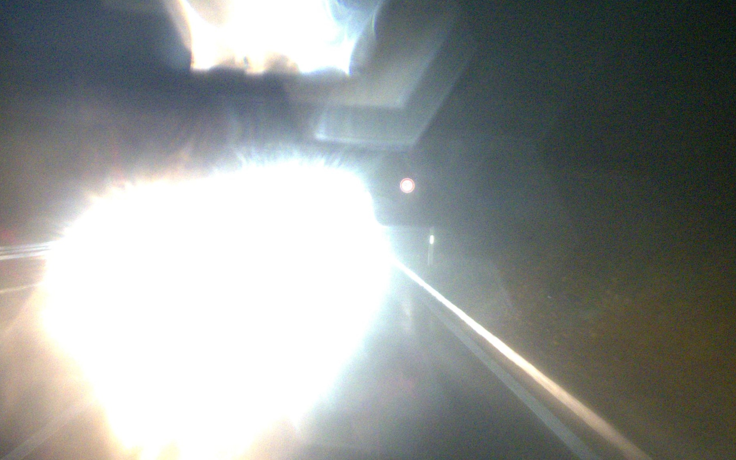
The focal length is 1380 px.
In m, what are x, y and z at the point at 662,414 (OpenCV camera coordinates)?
(2.12, 1.32, 9.94)

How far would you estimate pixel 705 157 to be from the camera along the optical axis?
2003 centimetres

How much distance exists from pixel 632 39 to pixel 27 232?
46.1ft

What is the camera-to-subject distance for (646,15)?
30.8 meters

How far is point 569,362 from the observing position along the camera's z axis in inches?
526

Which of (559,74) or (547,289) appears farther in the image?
(559,74)

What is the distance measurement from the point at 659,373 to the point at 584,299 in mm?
5002

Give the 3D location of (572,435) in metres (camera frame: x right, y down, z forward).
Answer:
(1.42, 1.42, 9.60)

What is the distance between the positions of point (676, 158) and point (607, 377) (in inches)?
388

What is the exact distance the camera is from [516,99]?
43.1m

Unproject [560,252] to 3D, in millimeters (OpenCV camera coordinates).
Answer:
(2915, 338, 20949)

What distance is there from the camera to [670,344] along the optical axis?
1299 centimetres

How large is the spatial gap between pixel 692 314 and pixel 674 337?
0.42 meters

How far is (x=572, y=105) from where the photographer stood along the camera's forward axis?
105 ft

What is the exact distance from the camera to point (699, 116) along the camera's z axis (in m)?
21.1

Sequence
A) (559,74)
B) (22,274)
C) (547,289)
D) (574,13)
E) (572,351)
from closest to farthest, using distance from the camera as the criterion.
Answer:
(572,351) → (547,289) → (22,274) → (574,13) → (559,74)

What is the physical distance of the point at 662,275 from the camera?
14.6m

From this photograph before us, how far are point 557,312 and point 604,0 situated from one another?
11.1 meters

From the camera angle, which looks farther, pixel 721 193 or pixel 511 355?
pixel 721 193

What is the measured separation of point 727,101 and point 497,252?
4.79m

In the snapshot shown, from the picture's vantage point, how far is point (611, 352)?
539 inches

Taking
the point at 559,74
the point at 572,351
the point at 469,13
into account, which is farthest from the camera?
the point at 469,13

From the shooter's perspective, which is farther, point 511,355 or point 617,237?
point 617,237
